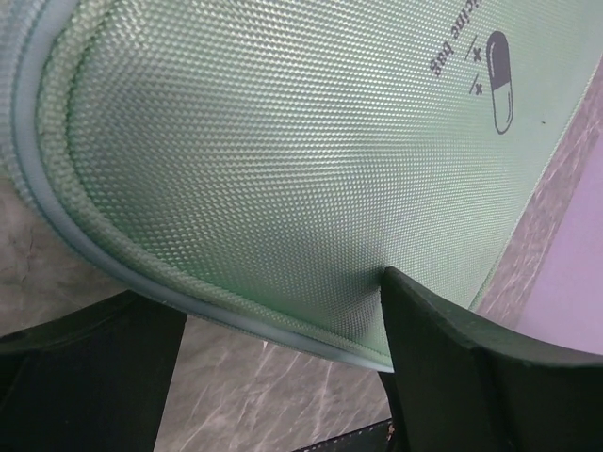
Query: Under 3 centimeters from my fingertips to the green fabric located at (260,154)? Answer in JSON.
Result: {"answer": false}
